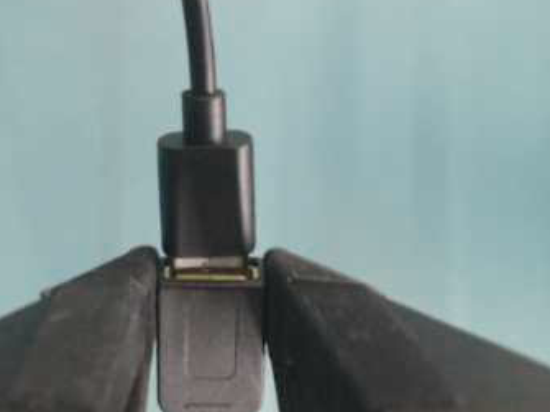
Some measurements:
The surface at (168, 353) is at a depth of 6.2 inches.
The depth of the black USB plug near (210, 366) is 6.2 inches.
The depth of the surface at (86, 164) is 8.6 inches.
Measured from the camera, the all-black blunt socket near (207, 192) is 6.1 inches away.
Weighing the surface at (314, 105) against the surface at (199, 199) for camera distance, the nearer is the surface at (199, 199).
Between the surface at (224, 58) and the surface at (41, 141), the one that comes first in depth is the surface at (41, 141).
